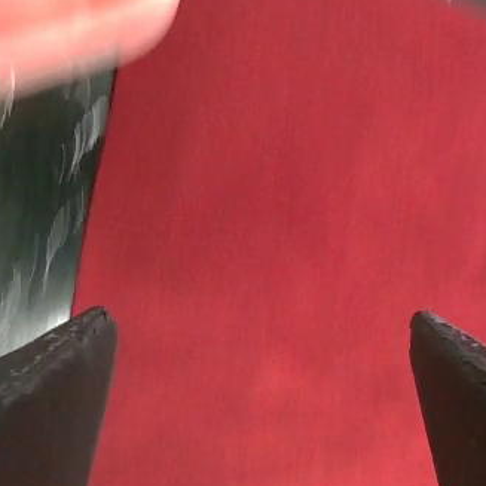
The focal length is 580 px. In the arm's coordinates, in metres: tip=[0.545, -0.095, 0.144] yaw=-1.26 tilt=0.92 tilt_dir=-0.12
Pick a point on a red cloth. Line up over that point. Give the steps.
Red cloth: pixel (336, 159)
Going straight down, the gripper lands at: (130, 276)
Gap right in the image ≈ 0.108 m
Gap up in the image ≈ 0.058 m
Image right, in the arm's axes = (cos(yaw), sin(yaw)) = (cos(-1.26), sin(-1.26)) = (0.306, -0.952)
Image up, in the arm's axes = (-sin(yaw), cos(yaw)) = (0.952, 0.306)
Move = gap right · image right + gap up · image up = 0.108 · (0.306, -0.952) + 0.058 · (0.952, 0.306) = (0.088, -0.085) m
Target = tip + move = (0.545, -0.095) + (0.088, -0.085) = (0.633, -0.180) m
Distance to move = √(0.088² + (-0.085)²) = 0.122 m
Lined up already (within 0.02 m)? 0.122 ≥ 0.02, so no
